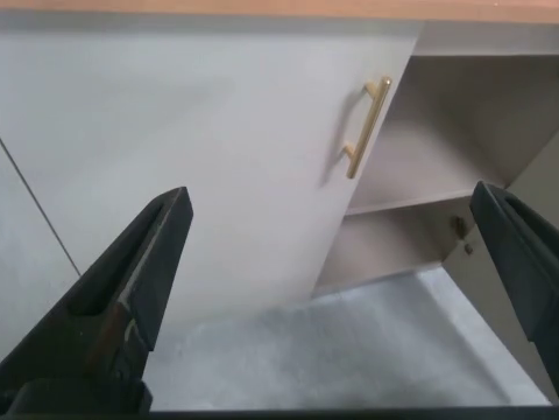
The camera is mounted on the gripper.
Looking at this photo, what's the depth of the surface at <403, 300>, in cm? 98.2cm.
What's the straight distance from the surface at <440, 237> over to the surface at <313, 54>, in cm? 72.2cm.
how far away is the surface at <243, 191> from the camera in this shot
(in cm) 47.9cm.
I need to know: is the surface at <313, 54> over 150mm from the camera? Yes.
